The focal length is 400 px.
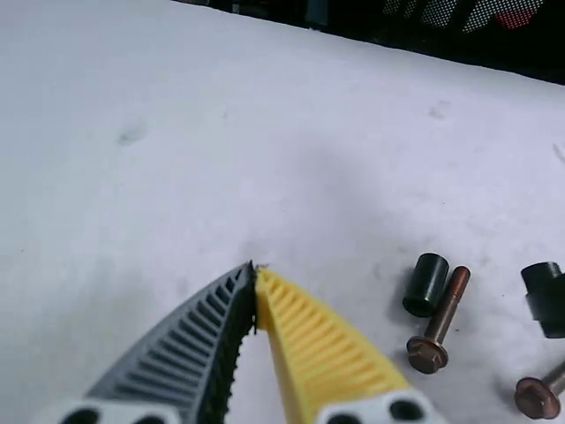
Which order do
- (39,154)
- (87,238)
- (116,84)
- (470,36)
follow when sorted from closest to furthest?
(87,238) → (39,154) → (116,84) → (470,36)

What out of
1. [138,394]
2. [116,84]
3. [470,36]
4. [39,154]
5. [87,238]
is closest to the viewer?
[138,394]

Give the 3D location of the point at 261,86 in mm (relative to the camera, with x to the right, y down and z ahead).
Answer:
(-19, -107, 338)

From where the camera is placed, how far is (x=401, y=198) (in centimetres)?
27.7

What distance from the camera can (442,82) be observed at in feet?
1.252

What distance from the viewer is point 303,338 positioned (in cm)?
10.3

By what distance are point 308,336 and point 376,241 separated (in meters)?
0.155

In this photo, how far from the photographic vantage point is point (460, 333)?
218 mm

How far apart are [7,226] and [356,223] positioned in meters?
0.202

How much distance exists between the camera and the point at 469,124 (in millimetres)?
345

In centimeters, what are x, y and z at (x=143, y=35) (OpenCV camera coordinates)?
(-12.8, -16.2, 36.6)

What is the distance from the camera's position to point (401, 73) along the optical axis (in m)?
0.382

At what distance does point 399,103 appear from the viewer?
0.350 meters

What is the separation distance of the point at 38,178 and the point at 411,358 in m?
0.236

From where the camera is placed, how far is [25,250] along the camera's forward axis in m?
0.212

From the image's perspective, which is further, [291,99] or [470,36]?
[470,36]

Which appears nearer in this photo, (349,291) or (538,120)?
(349,291)

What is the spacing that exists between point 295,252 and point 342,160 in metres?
0.093

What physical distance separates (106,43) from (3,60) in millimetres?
80

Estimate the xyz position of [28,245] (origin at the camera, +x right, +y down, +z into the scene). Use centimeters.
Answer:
(-13.7, 1.7, 21.4)

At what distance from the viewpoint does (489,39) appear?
550 millimetres

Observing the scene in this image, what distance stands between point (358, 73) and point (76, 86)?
0.787 feet

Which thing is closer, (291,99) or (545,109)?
(291,99)
